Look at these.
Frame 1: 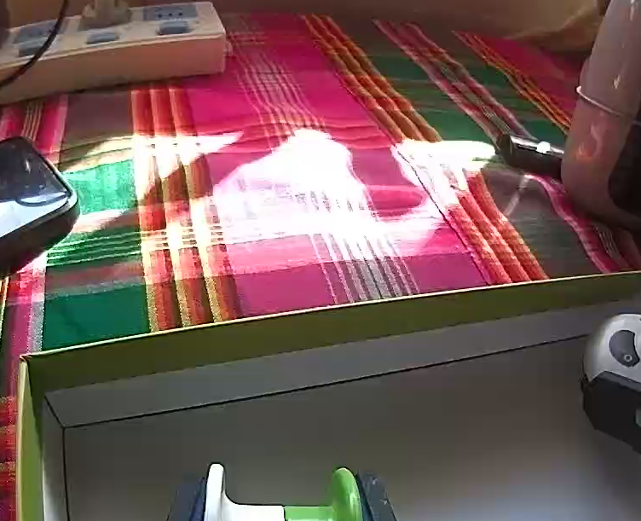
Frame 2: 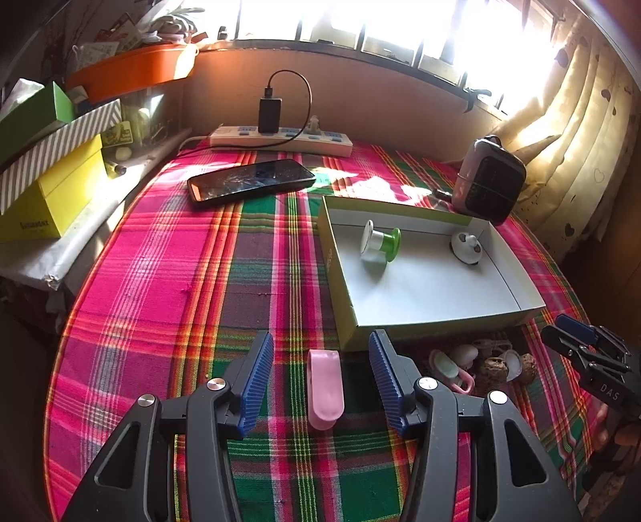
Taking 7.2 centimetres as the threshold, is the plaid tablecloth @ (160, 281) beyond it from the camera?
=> yes
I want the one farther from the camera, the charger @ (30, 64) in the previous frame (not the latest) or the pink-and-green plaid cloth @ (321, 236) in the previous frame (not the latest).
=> the charger
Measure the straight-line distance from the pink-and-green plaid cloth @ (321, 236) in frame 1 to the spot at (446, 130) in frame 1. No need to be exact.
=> about 13 centimetres
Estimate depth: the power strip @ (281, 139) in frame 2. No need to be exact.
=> about 37 centimetres
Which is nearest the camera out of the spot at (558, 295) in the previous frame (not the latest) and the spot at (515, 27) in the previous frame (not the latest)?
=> the spot at (558, 295) in the previous frame (not the latest)
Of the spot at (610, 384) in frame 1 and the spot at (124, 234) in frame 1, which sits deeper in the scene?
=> the spot at (124, 234) in frame 1
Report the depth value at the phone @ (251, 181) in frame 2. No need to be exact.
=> about 28 centimetres
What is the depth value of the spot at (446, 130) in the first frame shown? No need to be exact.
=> about 28 centimetres
